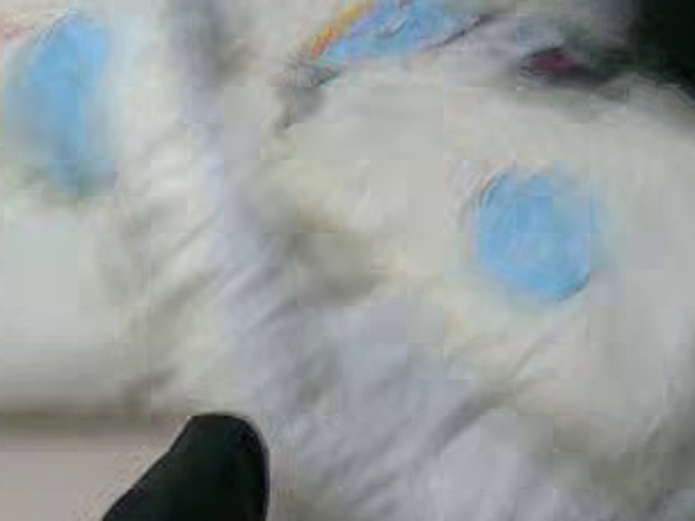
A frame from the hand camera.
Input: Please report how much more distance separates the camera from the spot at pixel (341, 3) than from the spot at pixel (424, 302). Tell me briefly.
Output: 33.1cm behind.
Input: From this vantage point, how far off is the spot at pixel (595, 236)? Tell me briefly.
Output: Close to 55.4cm.
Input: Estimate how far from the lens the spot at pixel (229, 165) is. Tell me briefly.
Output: Close to 52.5cm.
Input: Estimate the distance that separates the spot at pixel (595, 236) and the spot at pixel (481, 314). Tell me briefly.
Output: Around 8.8cm.
